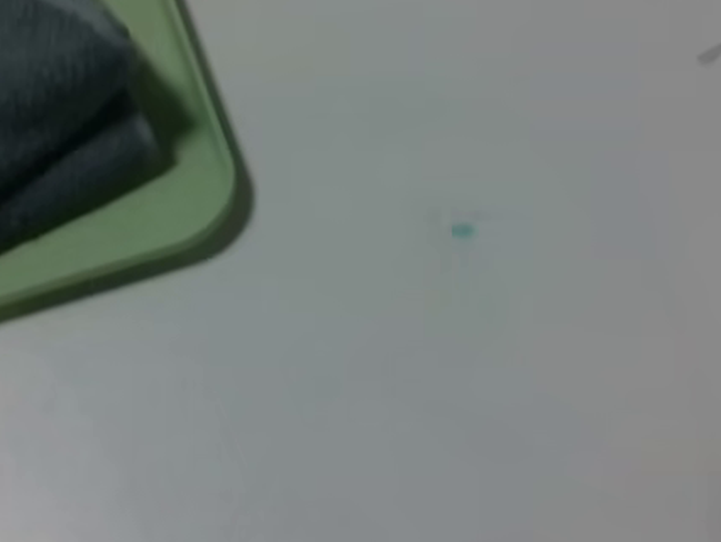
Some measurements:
> Depth to the tray @ column 175, row 190, please. Use cm. Format: JSON
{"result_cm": 43}
> how much to nudge the hand left or right for the tray @ column 175, row 190
Use cm. Format: JSON Use signs: + is right.
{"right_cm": -7}
